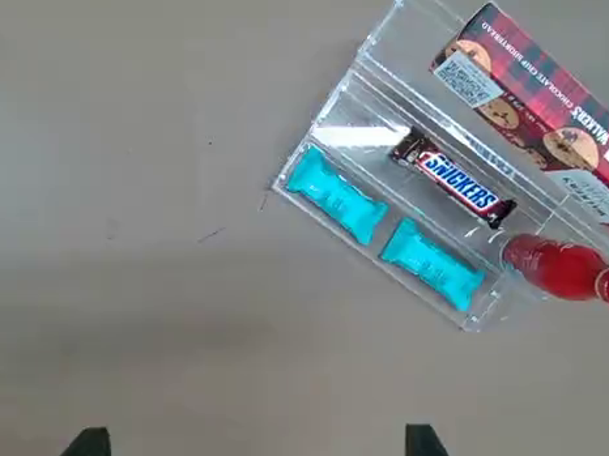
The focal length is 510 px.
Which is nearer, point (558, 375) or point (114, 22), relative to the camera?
point (114, 22)

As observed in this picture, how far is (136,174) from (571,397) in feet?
2.07

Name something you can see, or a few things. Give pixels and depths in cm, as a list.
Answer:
- red box (567, 116): 39.6 cm

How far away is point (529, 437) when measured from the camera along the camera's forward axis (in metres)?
0.66

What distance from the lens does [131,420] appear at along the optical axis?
655 mm

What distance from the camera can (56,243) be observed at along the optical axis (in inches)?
25.00

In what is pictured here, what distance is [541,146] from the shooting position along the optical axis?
43.1 centimetres

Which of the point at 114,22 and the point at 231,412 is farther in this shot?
the point at 231,412

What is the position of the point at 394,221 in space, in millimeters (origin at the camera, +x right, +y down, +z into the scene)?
(110, -8, 630)

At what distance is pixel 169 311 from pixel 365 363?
0.26m

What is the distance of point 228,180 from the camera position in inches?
24.82

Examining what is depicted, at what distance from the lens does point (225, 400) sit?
2.147 ft

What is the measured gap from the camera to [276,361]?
0.65 metres

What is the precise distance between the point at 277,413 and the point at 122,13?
53.8 cm

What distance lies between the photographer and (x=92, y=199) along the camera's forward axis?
0.63m

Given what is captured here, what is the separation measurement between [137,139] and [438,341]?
45.8 cm

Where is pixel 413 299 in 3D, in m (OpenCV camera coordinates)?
(0.139, 0.092, 0.645)
